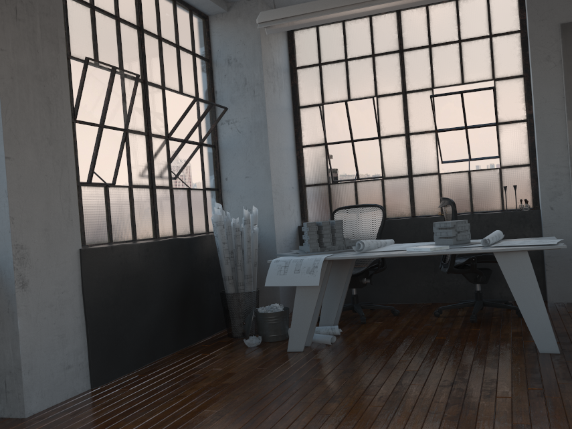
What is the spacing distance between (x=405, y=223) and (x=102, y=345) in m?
3.48

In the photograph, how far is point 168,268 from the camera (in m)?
4.76

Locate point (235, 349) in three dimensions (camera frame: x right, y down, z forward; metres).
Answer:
(-0.40, 1.06, 4.68)

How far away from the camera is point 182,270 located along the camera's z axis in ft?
16.2

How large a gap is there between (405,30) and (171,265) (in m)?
3.61

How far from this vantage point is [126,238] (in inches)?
186

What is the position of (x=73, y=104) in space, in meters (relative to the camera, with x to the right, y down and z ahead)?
(-1.50, -0.77, 4.23)

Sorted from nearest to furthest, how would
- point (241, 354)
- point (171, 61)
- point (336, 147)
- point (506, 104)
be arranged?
point (241, 354)
point (171, 61)
point (506, 104)
point (336, 147)

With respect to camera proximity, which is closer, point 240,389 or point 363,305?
point 240,389

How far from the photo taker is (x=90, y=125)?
4.40 m

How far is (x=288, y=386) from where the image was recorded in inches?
139

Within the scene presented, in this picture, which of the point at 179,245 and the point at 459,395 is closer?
the point at 459,395

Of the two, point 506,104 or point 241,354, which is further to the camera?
point 506,104

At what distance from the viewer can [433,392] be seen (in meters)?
3.19

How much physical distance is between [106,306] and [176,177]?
6.47 feet

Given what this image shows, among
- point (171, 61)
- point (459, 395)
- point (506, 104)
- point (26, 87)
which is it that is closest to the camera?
point (459, 395)

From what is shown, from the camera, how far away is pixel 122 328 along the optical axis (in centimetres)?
414

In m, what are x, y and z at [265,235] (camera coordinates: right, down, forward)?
(-0.20, 0.22, 6.07)

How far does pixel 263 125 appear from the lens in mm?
6058

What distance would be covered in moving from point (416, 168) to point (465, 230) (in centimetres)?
190

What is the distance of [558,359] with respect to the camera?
365 cm

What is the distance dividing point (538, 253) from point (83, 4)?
4.63 meters

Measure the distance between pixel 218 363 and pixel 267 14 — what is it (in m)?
2.80
